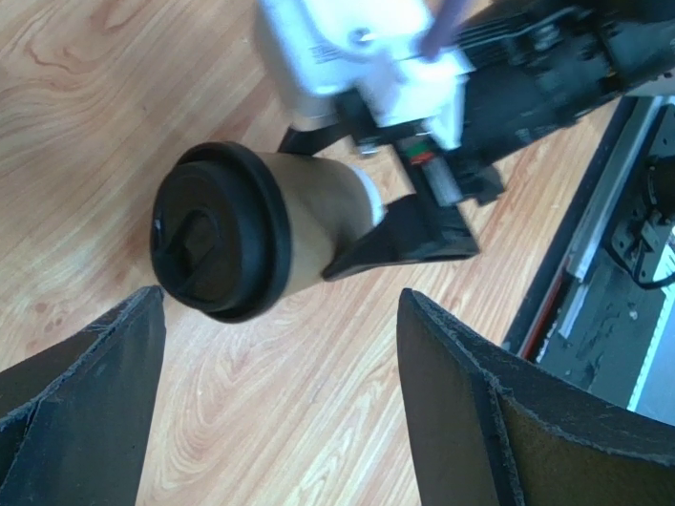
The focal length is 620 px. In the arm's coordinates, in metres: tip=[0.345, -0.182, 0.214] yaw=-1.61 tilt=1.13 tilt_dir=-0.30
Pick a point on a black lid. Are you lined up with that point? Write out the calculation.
Black lid: pixel (221, 225)
Where the gripper would land if it went straight down: (96, 327)
Error right in the image: about 0.034 m
Error up in the image: about 0.043 m
Image right, in the arm's axes = (cos(yaw), sin(yaw)) = (cos(-1.61), sin(-1.61)) = (-0.039, -0.999)
Image up, in the arm's axes = (-sin(yaw), cos(yaw)) = (0.999, -0.039)
Move = error right * image right + error up * image up = 0.034 * (-0.039, -0.999) + 0.043 * (0.999, -0.039) = (0.042, -0.036) m
Target = tip + move = (0.345, -0.182) + (0.042, -0.036) = (0.387, -0.218) m
Distance to move = sqrt(0.042^2 + (-0.036)^2) = 0.055 m
Lined up (within 0.02 m)? 0.055 >= 0.02, so no
